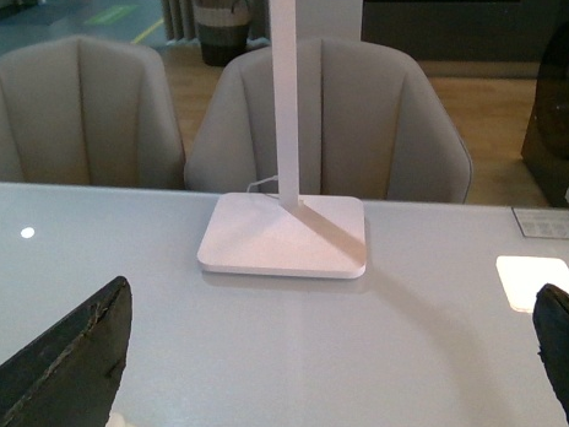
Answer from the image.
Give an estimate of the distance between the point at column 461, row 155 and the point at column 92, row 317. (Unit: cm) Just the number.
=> 82.3
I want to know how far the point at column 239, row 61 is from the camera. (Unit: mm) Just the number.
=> 896
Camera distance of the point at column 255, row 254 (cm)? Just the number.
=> 65.1
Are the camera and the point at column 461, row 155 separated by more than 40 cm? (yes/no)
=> Yes.
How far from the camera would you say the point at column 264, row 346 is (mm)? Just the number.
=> 556
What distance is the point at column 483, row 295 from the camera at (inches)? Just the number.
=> 24.1
